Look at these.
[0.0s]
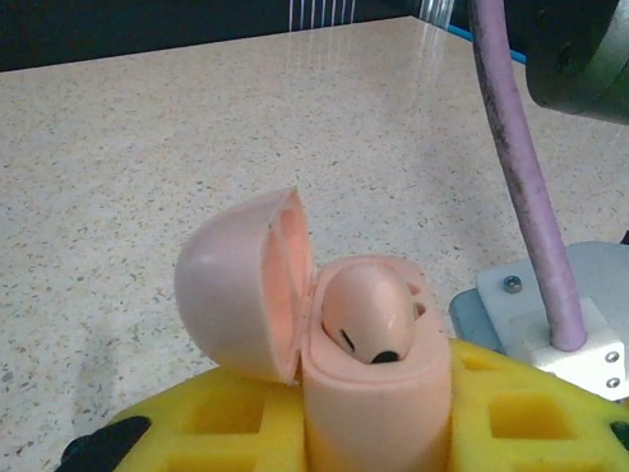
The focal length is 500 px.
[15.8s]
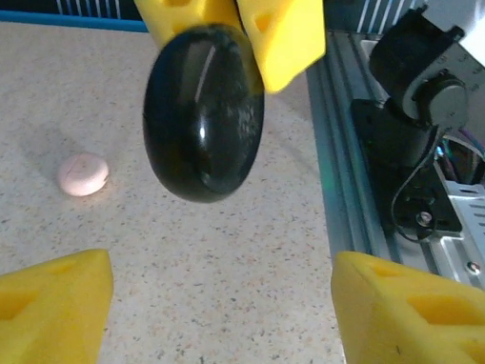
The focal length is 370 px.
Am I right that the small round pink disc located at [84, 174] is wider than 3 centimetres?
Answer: yes
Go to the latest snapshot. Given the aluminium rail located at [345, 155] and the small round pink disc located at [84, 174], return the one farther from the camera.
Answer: the aluminium rail
